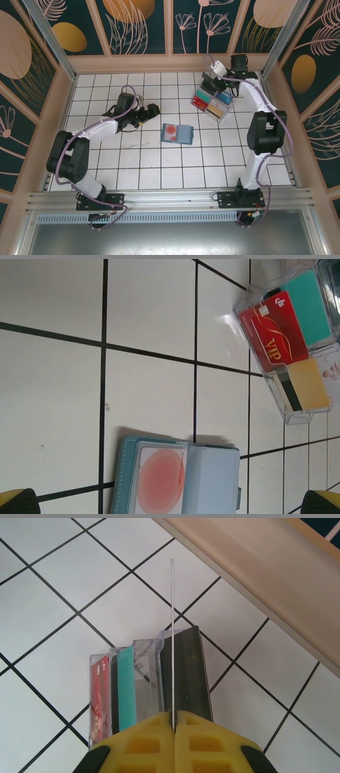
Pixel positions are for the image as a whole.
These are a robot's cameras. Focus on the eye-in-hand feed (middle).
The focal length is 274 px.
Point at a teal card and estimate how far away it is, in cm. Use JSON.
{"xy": [309, 305], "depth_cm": 30.1}
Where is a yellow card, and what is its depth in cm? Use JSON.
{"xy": [309, 385], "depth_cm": 35.6}
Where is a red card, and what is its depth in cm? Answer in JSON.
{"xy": [274, 333], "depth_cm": 31.4}
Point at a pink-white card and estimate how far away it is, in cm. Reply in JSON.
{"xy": [157, 495], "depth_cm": 21.6}
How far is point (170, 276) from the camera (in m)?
0.239
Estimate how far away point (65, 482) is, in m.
0.174
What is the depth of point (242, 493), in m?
0.318
